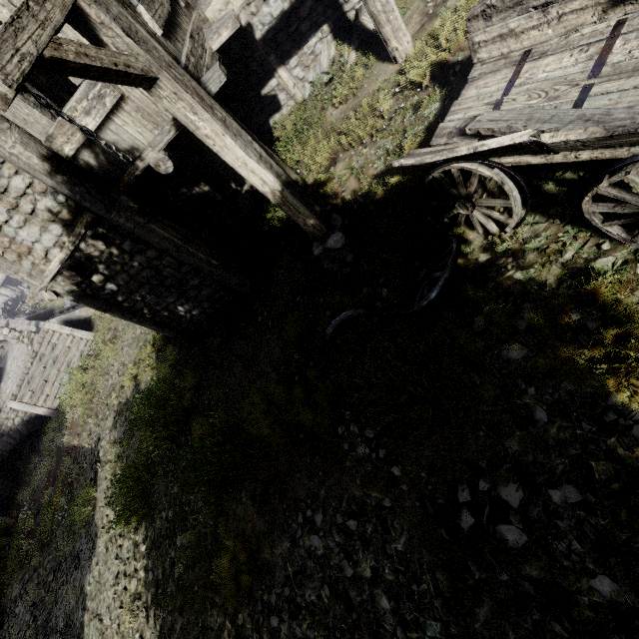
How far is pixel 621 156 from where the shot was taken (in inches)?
104

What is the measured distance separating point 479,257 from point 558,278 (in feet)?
2.87

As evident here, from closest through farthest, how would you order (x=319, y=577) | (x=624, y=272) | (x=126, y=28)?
(x=126, y=28)
(x=624, y=272)
(x=319, y=577)

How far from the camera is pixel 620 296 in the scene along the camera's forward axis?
2.82m

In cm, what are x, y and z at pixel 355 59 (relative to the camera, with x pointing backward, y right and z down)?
(-719, 82, -585)

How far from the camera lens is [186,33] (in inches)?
183

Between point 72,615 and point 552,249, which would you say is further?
point 72,615

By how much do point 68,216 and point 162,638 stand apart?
7.50m

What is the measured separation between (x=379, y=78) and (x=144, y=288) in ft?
21.3

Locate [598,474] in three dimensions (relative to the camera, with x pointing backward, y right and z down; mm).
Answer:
(-2779, 2428, 1351)

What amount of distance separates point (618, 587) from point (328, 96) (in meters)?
8.88

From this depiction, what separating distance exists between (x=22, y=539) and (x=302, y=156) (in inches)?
659

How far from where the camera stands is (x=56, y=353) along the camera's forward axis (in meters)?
14.9

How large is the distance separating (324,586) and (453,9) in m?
9.10

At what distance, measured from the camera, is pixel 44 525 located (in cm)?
1145

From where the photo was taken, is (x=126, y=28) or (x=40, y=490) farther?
(x=40, y=490)

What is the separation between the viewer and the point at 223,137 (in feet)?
11.1

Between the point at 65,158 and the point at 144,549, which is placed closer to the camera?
the point at 65,158

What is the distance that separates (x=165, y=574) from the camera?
6.16 m

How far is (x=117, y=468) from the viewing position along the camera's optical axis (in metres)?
9.22

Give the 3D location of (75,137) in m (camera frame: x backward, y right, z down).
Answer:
(-4.33, -3.31, -2.47)

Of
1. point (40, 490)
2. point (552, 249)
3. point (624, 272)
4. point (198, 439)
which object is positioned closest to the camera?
point (624, 272)

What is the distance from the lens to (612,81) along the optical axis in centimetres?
284
